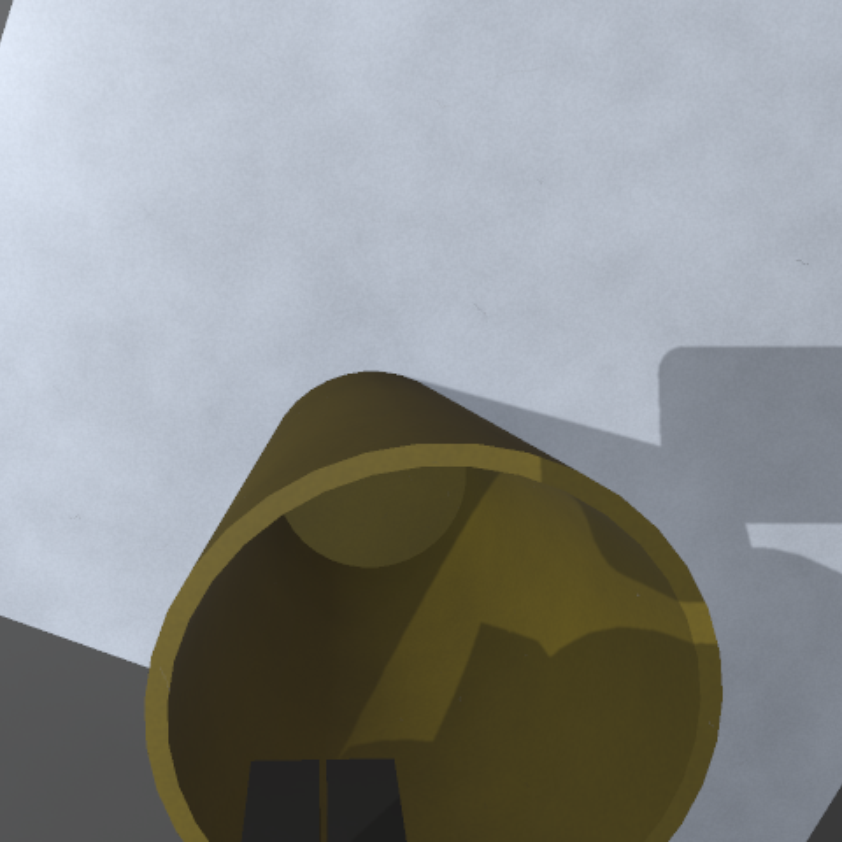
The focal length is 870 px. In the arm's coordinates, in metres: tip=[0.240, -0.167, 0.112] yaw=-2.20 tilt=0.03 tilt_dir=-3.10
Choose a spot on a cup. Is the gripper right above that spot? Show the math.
Cup: at (435, 634)
Spot straight below the gripper: (311, 501)
Gap right in the image ≈ 0.027 m
Gap up in the image ≈ -0.020 m
Image right, in the arm's axes = (cos(yaw), sin(yaw)) = (cos(-2.20), sin(-2.20)) = (-0.589, -0.808)
Image up, in the arm's axes = (-sin(yaw), cos(yaw)) = (0.808, -0.589)
Move = gap right · image right + gap up · image up = 0.027 · (-0.589, -0.808) + (-0.020) · (0.808, -0.589) = (-0.032, -0.010) m
Target = tip + move = (0.240, -0.167) + (-0.032, -0.010) = (0.208, -0.177) m
Length of the move = √((-0.032)² + (-0.010)²) = 0.034 m
Lined up (within 0.02 m)? 0.034 ≥ 0.02, so no
